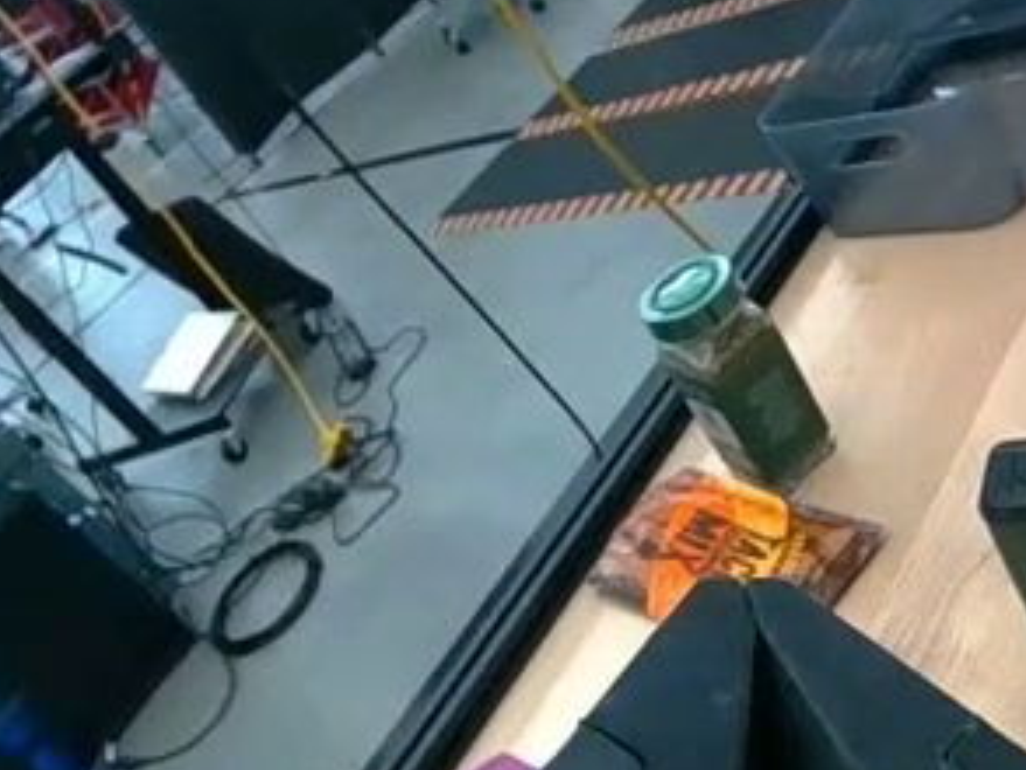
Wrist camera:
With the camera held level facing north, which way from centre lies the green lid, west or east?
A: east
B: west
A: east
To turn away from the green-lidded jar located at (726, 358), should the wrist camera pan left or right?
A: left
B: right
A: left
